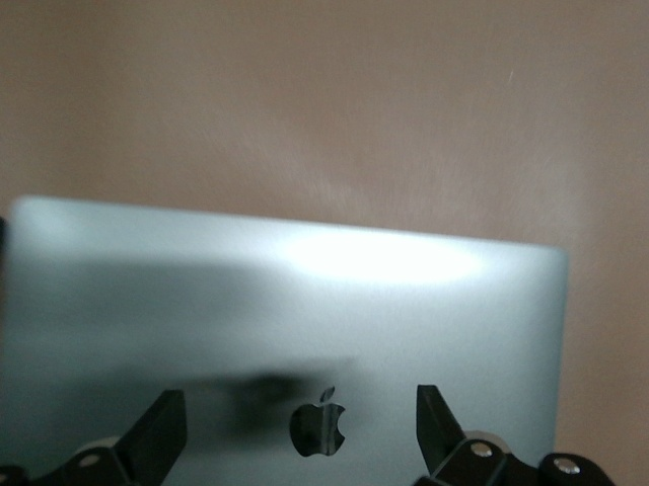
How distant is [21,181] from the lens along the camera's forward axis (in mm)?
186

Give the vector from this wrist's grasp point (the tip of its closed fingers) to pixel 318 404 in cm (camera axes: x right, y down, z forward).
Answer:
(0.6, 2.3, 4.7)

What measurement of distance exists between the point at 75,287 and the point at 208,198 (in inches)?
2.97

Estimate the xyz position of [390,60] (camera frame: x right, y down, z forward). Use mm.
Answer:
(36, -108, 225)

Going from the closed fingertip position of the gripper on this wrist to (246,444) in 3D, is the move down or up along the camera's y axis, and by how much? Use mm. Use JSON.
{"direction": "down", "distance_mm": 41}

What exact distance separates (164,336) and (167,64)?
0.454 feet

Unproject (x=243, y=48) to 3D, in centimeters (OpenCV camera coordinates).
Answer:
(-4.5, -10.6, 20.8)

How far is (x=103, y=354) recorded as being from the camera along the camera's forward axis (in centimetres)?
18.9

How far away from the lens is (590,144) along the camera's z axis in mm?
254

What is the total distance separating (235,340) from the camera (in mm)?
202

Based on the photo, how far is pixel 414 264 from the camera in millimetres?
223

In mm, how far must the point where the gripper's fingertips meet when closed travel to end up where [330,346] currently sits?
50

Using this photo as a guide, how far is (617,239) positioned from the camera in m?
0.258

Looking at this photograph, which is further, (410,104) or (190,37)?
(410,104)

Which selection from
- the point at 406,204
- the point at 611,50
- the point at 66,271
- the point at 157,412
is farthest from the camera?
the point at 611,50

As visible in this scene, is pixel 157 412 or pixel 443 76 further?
pixel 443 76

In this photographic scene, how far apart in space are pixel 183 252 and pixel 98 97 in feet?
0.286

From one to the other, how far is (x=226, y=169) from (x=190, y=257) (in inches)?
1.95

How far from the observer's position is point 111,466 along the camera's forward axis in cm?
10.1

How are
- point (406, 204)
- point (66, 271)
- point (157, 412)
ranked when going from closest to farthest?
point (157, 412) → point (66, 271) → point (406, 204)

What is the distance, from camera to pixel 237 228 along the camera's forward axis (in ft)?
0.665

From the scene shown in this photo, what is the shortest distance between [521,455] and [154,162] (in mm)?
271

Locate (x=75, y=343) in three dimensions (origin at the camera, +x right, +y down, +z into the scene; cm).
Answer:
(-12.1, 4.6, 18.6)

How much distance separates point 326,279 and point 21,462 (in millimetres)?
166

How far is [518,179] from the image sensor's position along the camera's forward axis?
24.3 centimetres

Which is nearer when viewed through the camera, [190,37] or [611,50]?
[190,37]

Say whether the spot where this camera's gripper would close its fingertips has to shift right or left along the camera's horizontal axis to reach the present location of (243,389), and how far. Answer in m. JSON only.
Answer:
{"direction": "left", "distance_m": 0.033}
